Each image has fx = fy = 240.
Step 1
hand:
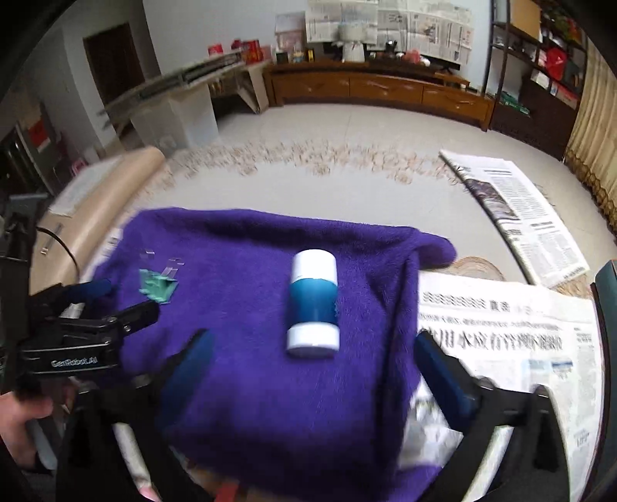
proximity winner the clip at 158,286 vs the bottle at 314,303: The bottle.
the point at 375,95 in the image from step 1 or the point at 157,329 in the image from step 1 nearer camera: The point at 157,329 in the image from step 1.
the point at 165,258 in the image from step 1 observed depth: 23.8 cm.
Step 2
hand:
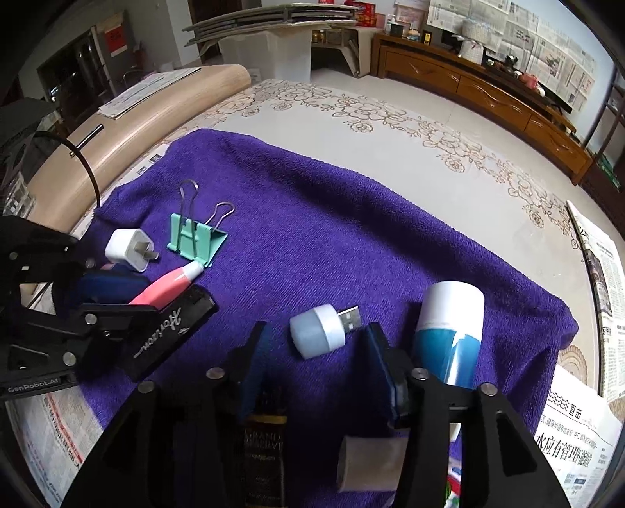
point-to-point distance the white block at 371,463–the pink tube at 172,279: 14.5 cm.
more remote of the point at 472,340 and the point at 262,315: The point at 262,315.
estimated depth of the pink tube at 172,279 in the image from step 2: 13.0 cm.
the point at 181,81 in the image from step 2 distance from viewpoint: 27.6 cm.
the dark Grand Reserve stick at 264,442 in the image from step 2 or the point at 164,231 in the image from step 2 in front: The dark Grand Reserve stick at 264,442 in the image from step 2.
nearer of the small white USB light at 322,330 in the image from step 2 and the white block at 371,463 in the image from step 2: The white block.
